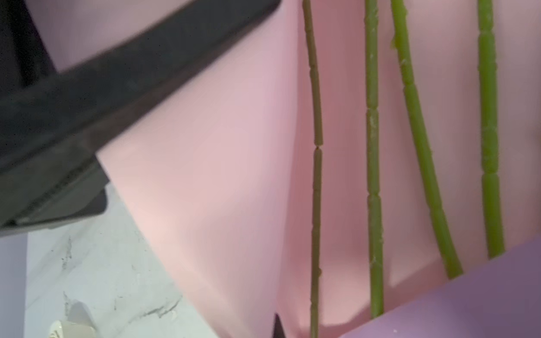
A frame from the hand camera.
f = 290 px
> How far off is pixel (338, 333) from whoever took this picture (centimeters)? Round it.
15 centimeters.
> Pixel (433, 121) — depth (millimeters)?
129 millimeters.
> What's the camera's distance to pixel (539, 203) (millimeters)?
109 millimeters.
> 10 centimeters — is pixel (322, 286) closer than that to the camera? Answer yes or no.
No.
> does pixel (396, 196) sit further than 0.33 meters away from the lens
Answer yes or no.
No.
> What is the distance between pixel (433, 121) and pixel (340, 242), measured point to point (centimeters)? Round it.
7 centimeters.
